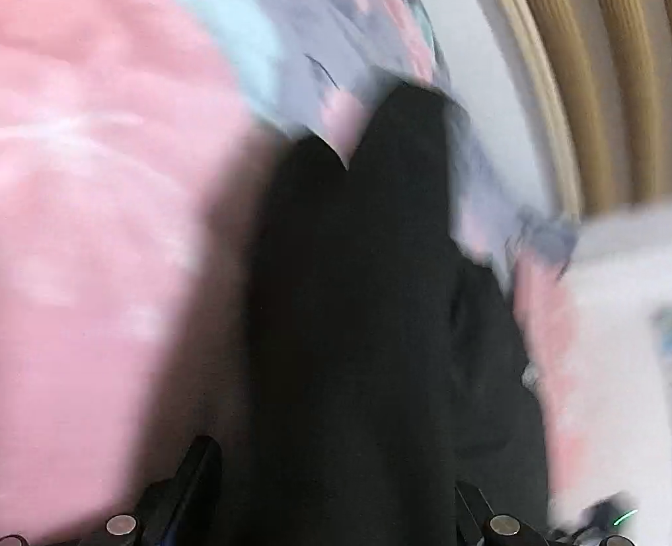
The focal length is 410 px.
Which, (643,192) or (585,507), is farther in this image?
(643,192)

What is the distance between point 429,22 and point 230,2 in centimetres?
78.8

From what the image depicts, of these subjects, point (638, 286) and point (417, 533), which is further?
point (638, 286)

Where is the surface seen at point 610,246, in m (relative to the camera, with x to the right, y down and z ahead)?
(0.843, -0.117, 1.063)

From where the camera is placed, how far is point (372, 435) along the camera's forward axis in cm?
9.0

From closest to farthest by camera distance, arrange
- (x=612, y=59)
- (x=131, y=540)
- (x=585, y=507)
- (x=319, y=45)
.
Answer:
(x=131, y=540) → (x=319, y=45) → (x=612, y=59) → (x=585, y=507)

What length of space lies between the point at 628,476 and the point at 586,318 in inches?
20.53

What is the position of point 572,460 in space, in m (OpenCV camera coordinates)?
(0.549, 0.400, 0.750)

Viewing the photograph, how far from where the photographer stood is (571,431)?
29.98 inches

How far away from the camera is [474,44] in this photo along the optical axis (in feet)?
2.667

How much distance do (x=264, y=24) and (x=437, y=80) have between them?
669mm

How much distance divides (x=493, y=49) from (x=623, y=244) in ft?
2.294

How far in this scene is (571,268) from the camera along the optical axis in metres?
1.104

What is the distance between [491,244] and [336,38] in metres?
0.622

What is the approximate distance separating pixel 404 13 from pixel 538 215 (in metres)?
0.783

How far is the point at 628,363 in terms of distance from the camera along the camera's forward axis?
100.3 centimetres

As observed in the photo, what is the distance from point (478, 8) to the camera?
2.416 feet

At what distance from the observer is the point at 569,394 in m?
0.805

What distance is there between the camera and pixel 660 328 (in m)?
0.992

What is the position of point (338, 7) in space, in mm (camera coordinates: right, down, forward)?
(6, -263, 342)

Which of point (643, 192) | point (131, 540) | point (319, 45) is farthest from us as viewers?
point (643, 192)

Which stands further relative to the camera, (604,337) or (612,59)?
(604,337)

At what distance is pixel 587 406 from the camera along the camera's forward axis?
3.296 ft
